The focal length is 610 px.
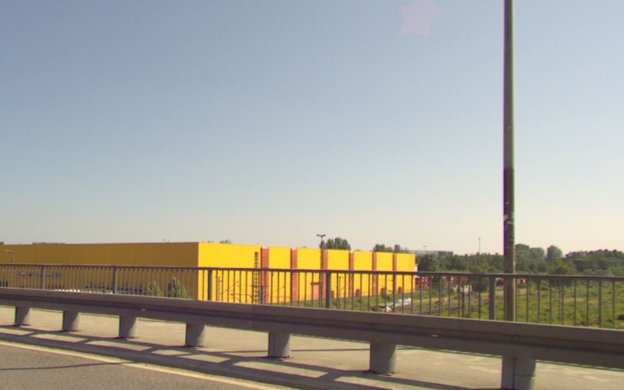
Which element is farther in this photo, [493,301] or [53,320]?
[53,320]

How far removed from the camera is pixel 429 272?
9.20 meters

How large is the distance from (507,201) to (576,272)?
131cm

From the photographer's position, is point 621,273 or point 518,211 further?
point 518,211

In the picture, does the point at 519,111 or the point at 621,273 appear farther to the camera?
the point at 519,111

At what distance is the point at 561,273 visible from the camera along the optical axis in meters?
8.31

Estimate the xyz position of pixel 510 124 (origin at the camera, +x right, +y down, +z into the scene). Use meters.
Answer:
(2.66, -0.91, 9.10)

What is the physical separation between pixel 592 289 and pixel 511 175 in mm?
1778

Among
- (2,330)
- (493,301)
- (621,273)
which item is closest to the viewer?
(621,273)

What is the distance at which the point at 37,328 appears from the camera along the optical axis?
9.50 m

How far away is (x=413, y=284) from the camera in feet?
30.5

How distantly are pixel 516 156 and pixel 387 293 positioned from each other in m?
2.60

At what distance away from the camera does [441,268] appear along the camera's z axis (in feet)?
29.8

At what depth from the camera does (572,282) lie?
8029mm

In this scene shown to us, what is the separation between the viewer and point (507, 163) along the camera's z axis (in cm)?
909

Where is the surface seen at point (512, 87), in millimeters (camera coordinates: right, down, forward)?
(2691, -1434, 9214)

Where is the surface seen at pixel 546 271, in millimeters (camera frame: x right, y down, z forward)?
(2930, 979, 8442)

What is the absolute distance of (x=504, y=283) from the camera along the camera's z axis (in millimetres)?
8820

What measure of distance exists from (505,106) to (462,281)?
2445 mm

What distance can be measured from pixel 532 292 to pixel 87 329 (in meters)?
6.58

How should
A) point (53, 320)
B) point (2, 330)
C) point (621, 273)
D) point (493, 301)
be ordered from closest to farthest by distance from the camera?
1. point (621, 273)
2. point (493, 301)
3. point (2, 330)
4. point (53, 320)

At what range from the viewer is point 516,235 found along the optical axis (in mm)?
8983

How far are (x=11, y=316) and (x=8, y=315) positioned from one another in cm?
21
